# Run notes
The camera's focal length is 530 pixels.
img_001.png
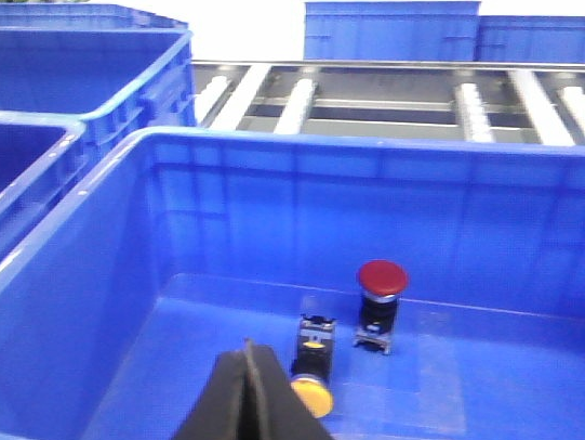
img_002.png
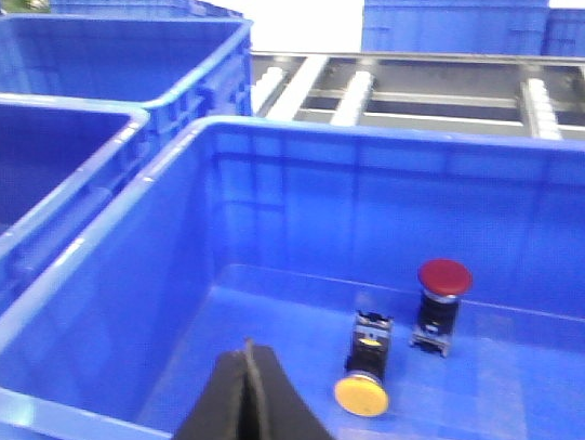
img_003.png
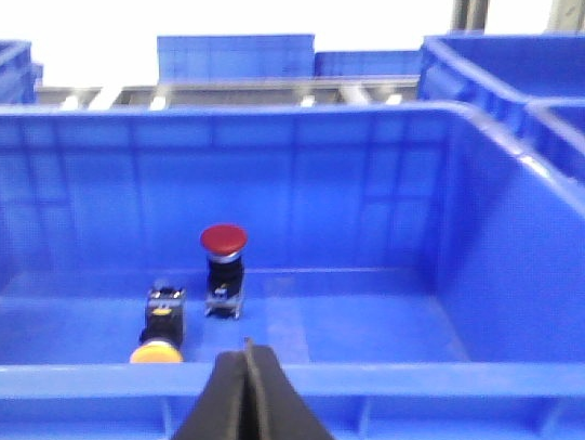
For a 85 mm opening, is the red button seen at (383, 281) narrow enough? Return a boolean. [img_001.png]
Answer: True
